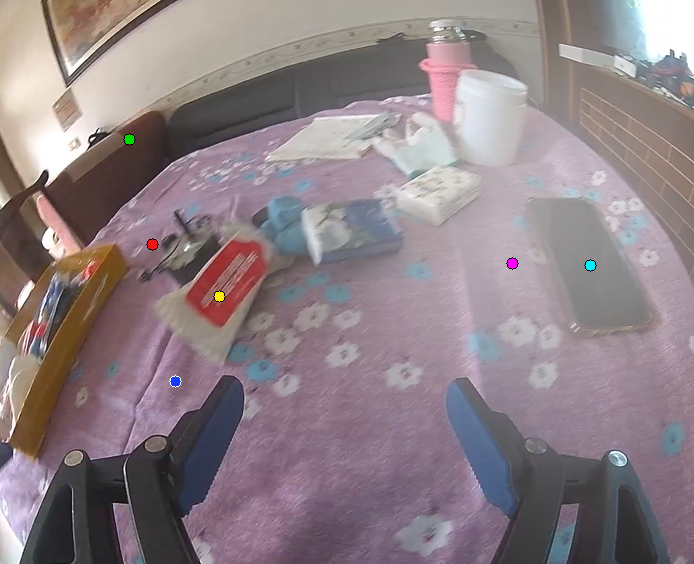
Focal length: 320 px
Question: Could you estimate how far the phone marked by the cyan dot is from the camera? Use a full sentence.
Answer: The phone marked by the cyan dot has a depth from the camera of 19.2 centimetres.

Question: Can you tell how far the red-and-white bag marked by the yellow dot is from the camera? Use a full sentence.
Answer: The camera sees the red-and-white bag marked by the yellow dot at a depth of 23.2 centimetres.

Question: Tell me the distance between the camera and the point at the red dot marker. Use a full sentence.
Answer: The depth at the point at the red dot marker is 39.5 centimetres.

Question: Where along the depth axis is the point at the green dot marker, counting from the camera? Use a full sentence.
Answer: The camera is separated from the point at the green dot marker by 130.9 centimetres.

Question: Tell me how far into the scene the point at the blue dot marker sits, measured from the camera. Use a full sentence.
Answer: The z-distance from the camera to the point at the blue dot marker is 21.3 centimetres.

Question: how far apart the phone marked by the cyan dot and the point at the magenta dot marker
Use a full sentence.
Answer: As the crow flies, the phone marked by the cyan dot to the point at the magenta dot marker is 6.8 centimetres.

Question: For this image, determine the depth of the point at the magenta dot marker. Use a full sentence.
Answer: Relative to the camera, the point at the magenta dot marker sits at a depth of 22.3 centimetres.

